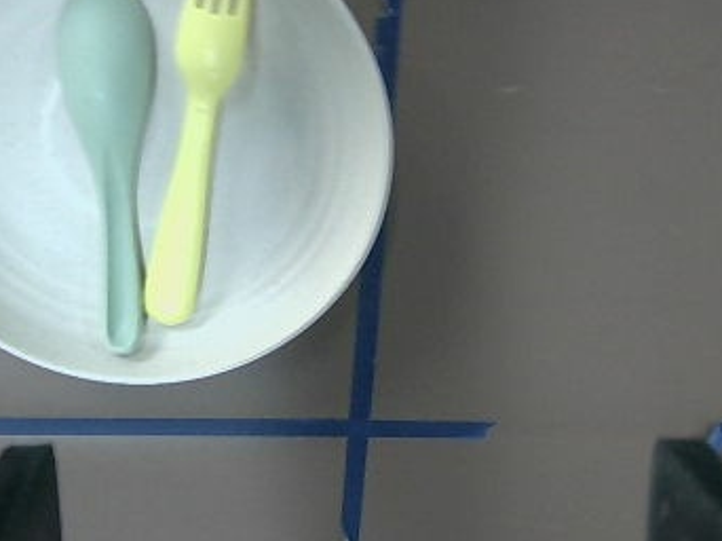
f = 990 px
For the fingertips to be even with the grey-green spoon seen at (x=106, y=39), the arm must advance 0.219 m.
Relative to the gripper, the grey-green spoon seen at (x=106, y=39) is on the left.
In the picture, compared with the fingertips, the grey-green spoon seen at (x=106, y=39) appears higher.
